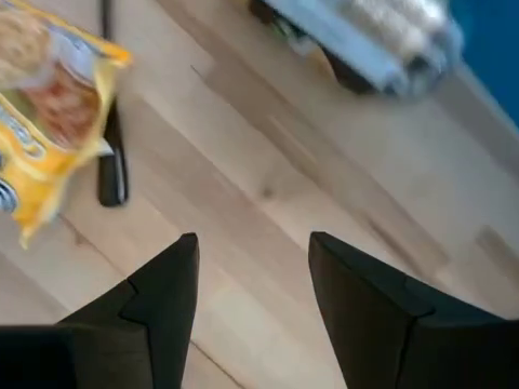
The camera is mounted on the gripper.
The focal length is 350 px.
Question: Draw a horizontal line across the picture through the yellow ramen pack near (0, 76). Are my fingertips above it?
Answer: no

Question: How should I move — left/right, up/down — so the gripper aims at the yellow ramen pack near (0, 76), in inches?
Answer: 5 in left; 2 in up

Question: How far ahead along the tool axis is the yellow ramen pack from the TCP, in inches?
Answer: about 3 in

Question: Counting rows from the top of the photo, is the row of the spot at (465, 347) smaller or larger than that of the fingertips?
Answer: larger

